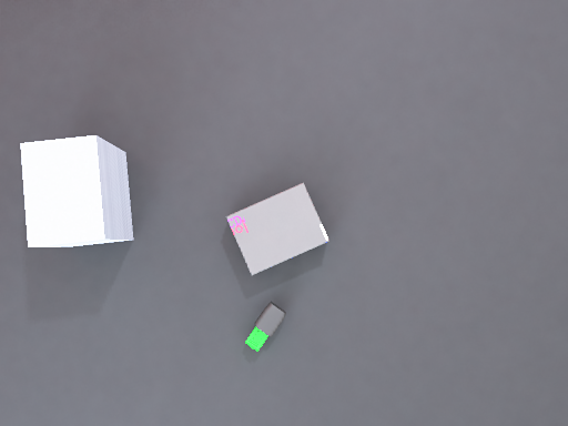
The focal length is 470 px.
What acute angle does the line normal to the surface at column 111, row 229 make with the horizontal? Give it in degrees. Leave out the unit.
0
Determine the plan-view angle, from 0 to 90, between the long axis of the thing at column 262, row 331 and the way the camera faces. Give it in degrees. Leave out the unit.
34
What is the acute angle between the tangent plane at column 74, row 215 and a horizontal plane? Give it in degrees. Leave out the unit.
0
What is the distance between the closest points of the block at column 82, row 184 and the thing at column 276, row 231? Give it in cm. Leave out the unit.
7.6
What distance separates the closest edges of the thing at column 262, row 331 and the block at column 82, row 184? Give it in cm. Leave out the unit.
11.4
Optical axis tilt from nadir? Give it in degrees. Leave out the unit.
4
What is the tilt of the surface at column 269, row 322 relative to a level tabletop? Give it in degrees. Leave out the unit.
0
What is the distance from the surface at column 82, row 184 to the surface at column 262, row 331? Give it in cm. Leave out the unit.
16.3
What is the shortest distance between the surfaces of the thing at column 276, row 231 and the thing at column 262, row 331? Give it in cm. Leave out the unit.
2.4
